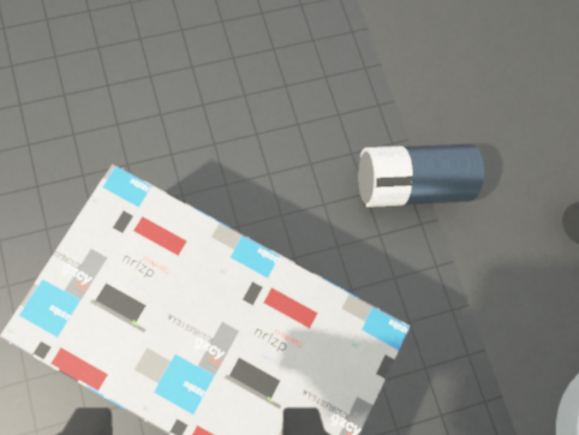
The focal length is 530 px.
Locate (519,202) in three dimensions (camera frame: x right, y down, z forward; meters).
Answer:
(0.138, -0.009, 0.336)

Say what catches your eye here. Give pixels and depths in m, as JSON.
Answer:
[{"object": "battery", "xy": [419, 174], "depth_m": 0.295}, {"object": "box", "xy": [203, 329], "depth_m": 0.216}]

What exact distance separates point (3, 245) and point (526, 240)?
304 millimetres

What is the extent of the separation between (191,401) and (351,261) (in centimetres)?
13.6

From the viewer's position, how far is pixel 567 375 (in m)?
0.310

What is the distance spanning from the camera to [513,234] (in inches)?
12.97

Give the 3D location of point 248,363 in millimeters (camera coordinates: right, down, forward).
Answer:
(-17, 60, 215)

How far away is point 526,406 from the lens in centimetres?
30.2

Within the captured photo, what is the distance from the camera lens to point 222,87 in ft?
1.079

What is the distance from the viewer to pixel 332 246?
0.311 metres

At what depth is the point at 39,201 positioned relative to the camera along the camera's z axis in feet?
0.961

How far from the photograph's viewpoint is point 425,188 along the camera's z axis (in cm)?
29.8

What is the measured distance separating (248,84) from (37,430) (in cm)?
23.0

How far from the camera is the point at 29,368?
26.8 centimetres
